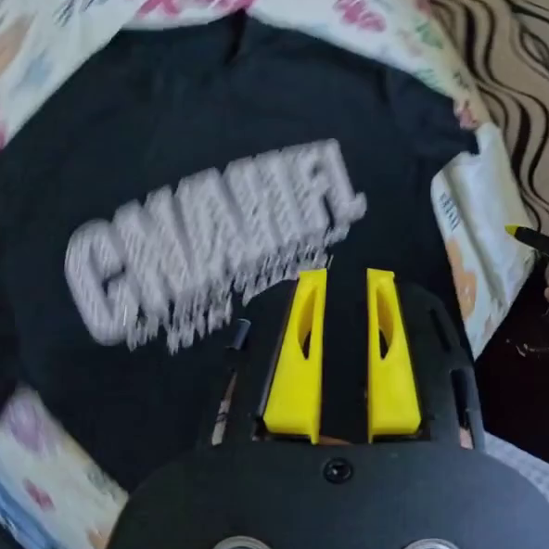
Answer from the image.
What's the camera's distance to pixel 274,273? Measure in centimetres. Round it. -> 30 cm.
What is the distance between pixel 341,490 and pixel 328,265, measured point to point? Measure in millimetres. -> 287 mm.
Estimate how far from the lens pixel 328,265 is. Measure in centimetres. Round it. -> 32 cm.
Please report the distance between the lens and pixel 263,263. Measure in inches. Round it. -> 12 in.
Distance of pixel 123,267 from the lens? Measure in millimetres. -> 258 mm.
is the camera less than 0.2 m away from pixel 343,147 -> No.
